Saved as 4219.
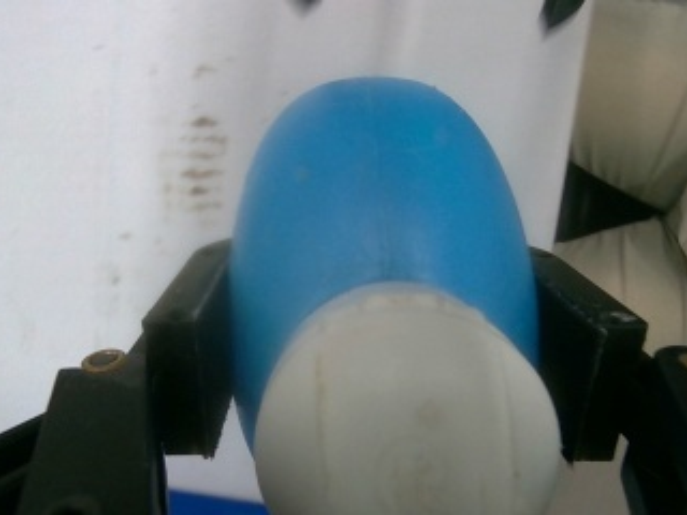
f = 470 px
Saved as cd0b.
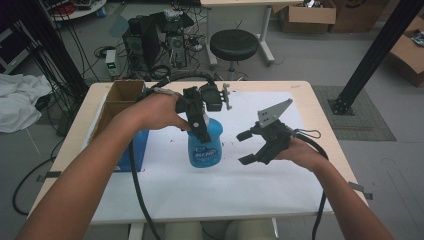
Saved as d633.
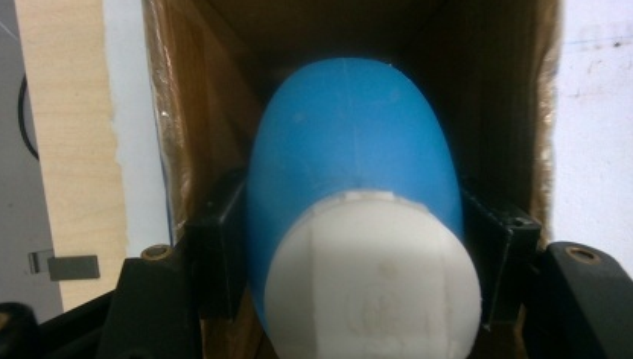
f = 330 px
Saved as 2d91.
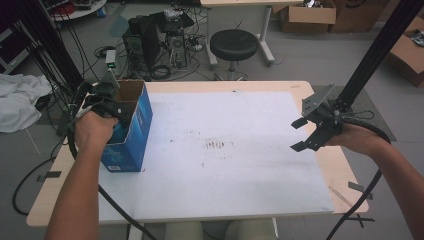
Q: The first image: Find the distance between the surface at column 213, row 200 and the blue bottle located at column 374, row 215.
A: 0.253 metres
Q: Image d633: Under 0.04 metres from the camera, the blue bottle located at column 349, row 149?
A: no
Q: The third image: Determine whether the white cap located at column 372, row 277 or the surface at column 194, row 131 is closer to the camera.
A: the white cap located at column 372, row 277
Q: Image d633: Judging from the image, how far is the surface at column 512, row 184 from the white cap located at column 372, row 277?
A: 0.050 metres
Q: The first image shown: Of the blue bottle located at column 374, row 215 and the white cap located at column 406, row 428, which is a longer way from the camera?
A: the blue bottle
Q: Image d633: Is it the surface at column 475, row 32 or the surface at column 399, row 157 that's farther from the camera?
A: the surface at column 475, row 32
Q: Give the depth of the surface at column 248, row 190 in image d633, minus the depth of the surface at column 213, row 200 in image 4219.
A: -0.223 metres
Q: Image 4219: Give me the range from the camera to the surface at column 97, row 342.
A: 0.323 metres
